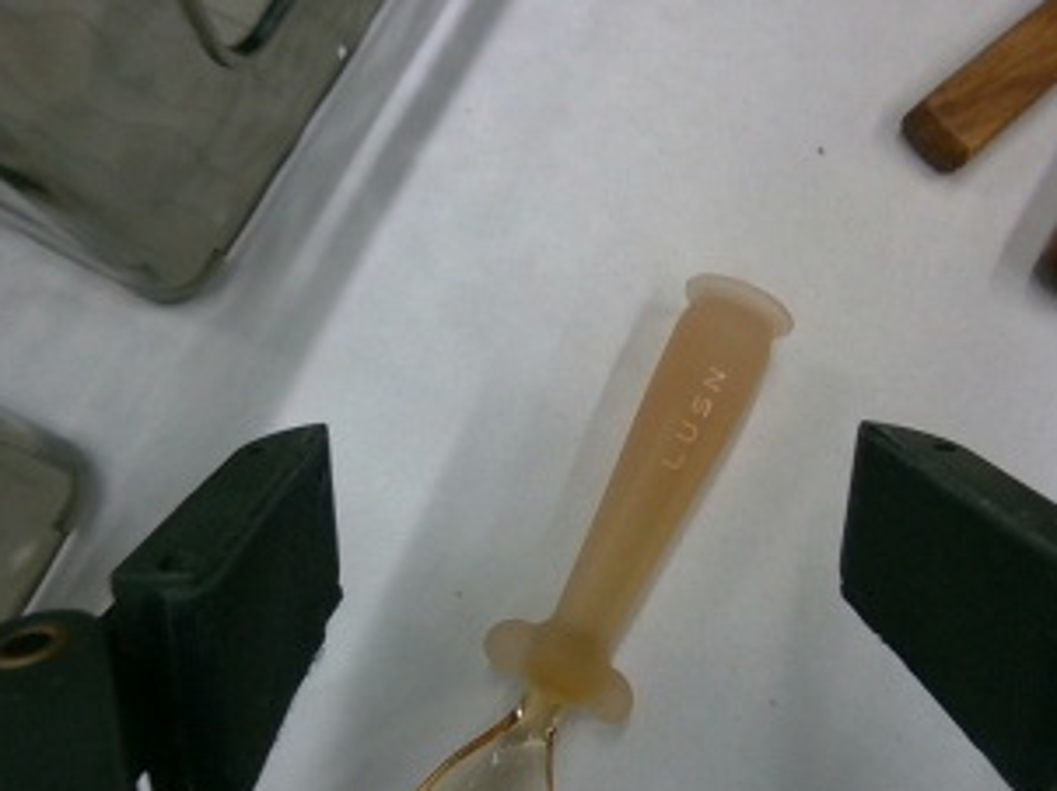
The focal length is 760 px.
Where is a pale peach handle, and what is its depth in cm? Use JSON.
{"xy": [554, 652], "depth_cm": 12.9}
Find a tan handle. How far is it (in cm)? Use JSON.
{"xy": [999, 85], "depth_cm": 15.6}
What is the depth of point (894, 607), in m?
0.09
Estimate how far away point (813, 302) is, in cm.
15.5
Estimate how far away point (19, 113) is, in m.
0.09
